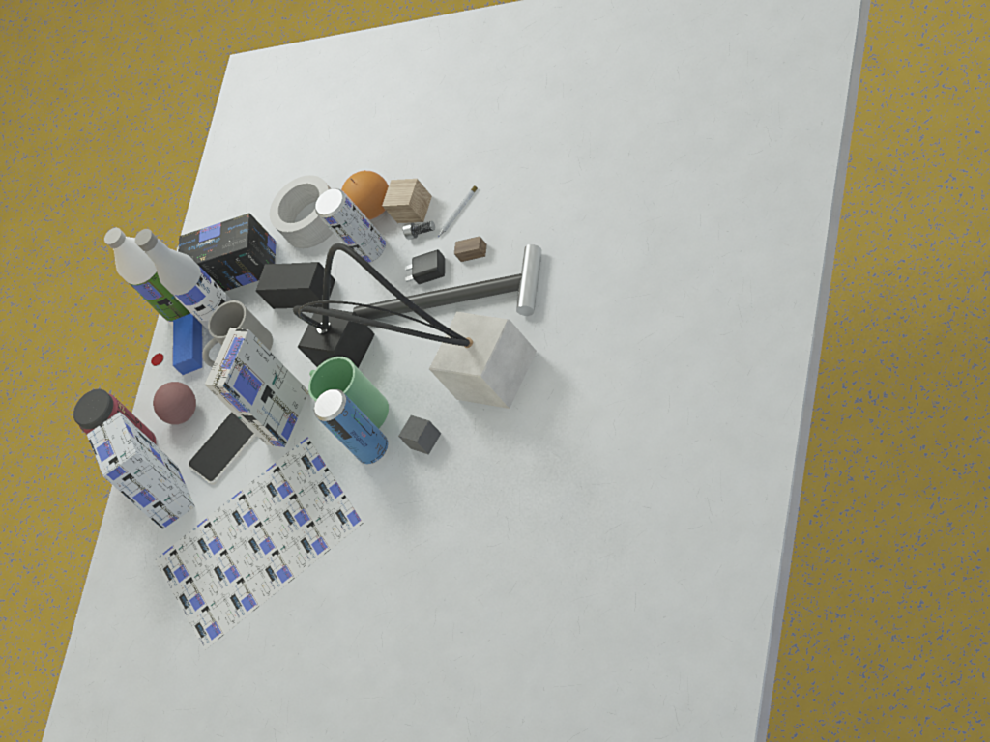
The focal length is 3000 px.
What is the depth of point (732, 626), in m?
3.944
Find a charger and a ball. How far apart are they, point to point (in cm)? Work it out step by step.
Charger: at (426, 267), depth ~ 452.9 cm
Ball: at (174, 403), depth ~ 458.5 cm
Difference in the image plane ~ 43.8 cm
Depth difference = 458.5 - 452.9 = 5.6 cm
Distance = sqrt(difference in the image plane**2 + depth difference**2) = sqrt(43.8**2 + 5.6**2) = 44.2 cm
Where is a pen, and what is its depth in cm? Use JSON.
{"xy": [458, 210], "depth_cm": 458.9}
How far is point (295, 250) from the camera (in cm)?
472.2
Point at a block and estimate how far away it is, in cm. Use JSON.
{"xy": [187, 344], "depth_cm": 468.0}
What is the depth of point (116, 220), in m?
6.288
